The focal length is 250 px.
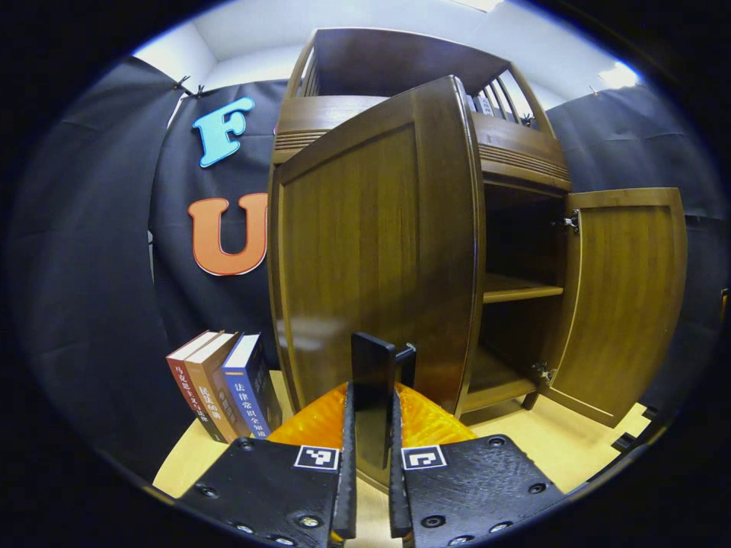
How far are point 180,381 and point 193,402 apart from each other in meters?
0.059

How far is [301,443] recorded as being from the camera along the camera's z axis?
0.070m

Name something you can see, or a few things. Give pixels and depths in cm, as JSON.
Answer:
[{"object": "dark upright handle", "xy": [372, 362], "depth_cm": 11.8}]

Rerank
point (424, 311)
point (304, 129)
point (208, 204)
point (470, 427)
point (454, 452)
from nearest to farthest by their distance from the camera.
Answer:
point (454, 452)
point (424, 311)
point (304, 129)
point (470, 427)
point (208, 204)

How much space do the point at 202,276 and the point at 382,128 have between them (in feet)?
2.702

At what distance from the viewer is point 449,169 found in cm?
11.5

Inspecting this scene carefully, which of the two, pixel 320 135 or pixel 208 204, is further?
pixel 208 204

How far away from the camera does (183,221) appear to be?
2.173 feet

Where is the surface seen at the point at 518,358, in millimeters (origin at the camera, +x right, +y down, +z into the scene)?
(420, 267, 540)

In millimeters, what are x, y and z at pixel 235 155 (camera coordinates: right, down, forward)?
(-465, -477, 682)

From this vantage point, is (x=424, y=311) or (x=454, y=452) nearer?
(x=454, y=452)

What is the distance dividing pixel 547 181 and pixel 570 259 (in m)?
0.183

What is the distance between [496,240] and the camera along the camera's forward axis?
2.150 feet

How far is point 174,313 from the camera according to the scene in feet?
2.261

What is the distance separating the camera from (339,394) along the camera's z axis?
4.70 inches

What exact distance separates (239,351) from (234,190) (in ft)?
2.044

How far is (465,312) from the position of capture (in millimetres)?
118

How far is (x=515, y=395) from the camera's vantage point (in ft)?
1.416
